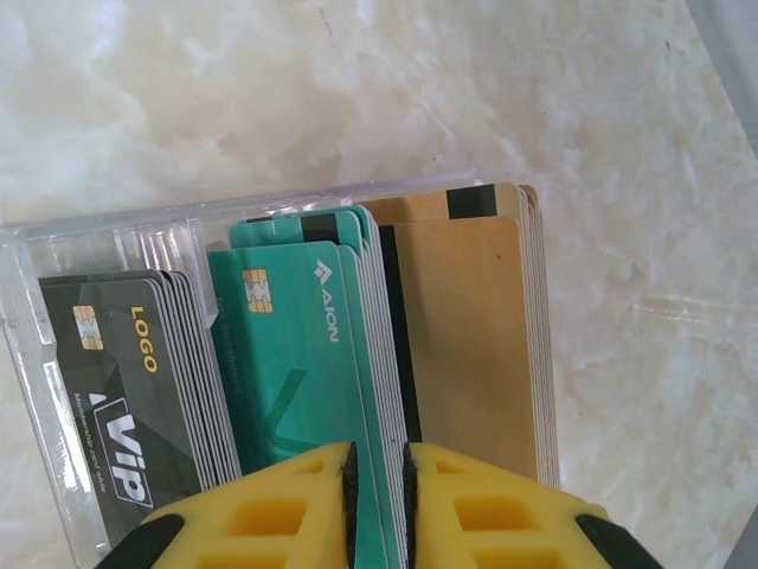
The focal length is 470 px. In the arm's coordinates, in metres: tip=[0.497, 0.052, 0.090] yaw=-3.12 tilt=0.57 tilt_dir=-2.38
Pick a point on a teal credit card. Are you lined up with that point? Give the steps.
Teal credit card: at (282, 328)
Where the gripper would land: (356, 441)
Error right in the picture ≈ -0.012 m
Error up in the picture ≈ 0.024 m
Picture right, in the arm's axes = (cos(yaw), sin(yaw)) = (cos(-3.12), sin(-3.12)) = (-1.000, -0.022)
Picture up, in the arm's axes = (-sin(yaw), cos(yaw)) = (0.022, -1.000)
Move = error right × picture right + error up × picture up = -0.012 × (-1.000, -0.022) + 0.024 × (0.022, -1.000) = (0.013, -0.024) m
Goal = tip + move = (0.497, 0.052) + (0.013, -0.024) = (0.510, 0.028) m
Length of the move = √(0.013² + (-0.024)²) = 0.027 m
Lined up (within 0.02 m)? 0.027 ≥ 0.02, so no
